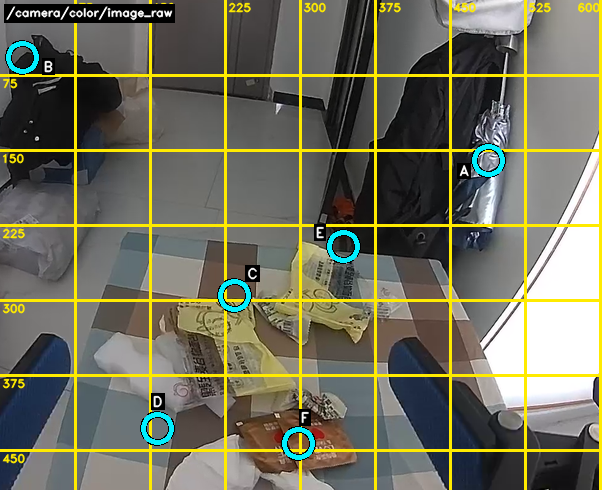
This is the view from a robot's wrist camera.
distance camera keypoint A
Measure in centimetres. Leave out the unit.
50.4
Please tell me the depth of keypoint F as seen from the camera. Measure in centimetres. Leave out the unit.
27.9
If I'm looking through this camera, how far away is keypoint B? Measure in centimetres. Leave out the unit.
93.5
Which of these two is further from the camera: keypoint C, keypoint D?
keypoint C
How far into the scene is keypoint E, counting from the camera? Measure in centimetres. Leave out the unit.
124.2
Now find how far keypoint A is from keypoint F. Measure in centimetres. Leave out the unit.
45.5
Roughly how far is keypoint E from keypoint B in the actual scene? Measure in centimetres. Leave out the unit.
131.8
